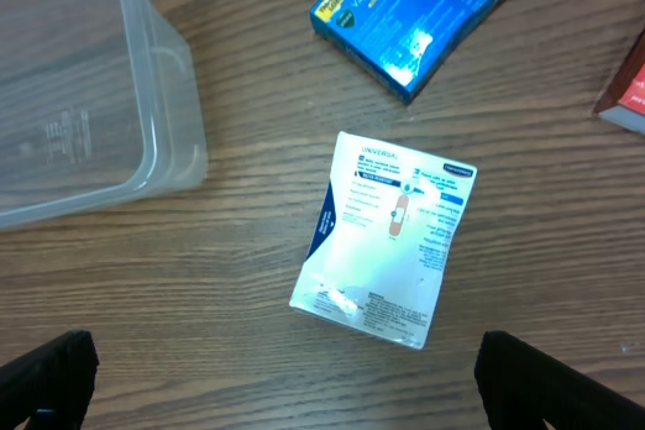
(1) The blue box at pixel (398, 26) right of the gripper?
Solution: Yes.
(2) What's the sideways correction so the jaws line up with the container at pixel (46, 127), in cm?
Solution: 18.7 cm to the left.
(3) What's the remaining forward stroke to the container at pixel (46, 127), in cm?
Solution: About 23.9 cm.
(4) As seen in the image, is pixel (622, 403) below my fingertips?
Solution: Yes.
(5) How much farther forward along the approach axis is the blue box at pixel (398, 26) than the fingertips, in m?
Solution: About 0.185 m.
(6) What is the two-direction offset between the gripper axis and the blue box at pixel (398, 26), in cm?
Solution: 6.8 cm to the right / 7.0 cm up.
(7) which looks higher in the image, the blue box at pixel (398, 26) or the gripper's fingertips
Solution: The blue box at pixel (398, 26).
